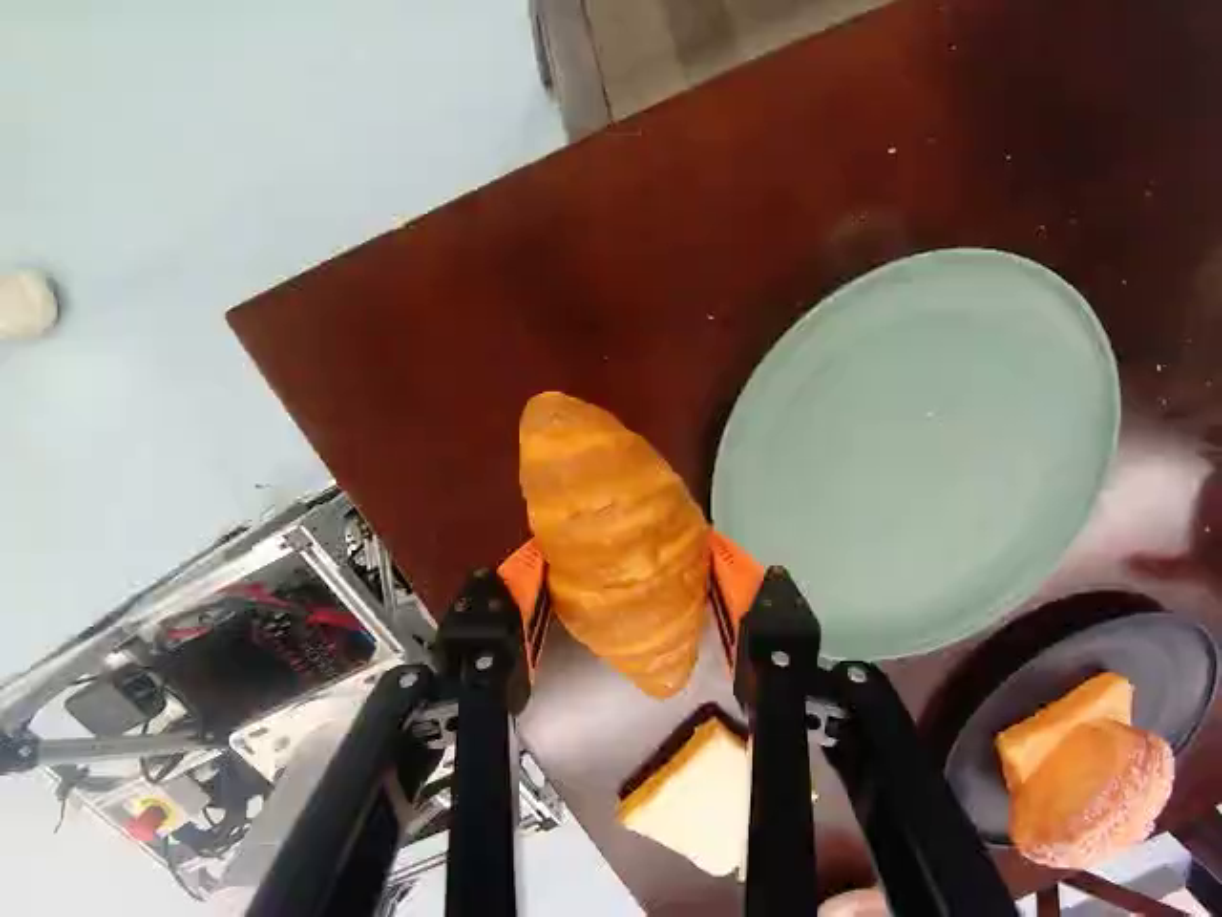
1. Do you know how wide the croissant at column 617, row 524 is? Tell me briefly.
The croissant at column 617, row 524: about 57 mm.
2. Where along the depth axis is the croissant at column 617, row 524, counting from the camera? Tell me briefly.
Its depth is about 151 mm.
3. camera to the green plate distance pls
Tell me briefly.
Looks like 282 mm.
